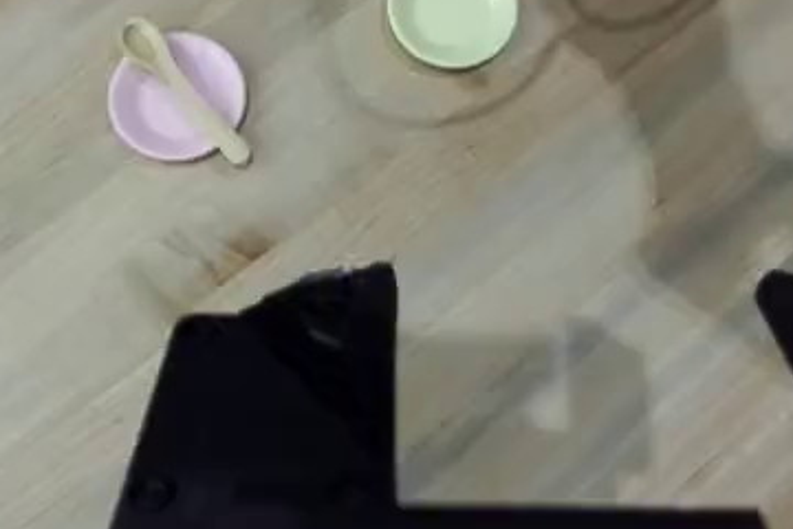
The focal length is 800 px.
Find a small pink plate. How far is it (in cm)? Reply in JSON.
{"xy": [153, 128], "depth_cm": 46.9}
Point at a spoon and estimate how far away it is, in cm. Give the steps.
Position in the image: (144, 40)
Opposite edges: (126, 25), (250, 157)
Size in the image = sqrt((250 - 126)^2 + (157 - 25)^2) = 181 px
Physical size: about 11.0 cm
Depth = focal length * physical size / size in the image = 800 * 11.0 / 181 = 48.6 cm
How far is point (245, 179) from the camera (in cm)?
47.0
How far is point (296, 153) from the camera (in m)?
0.47
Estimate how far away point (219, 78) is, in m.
0.47
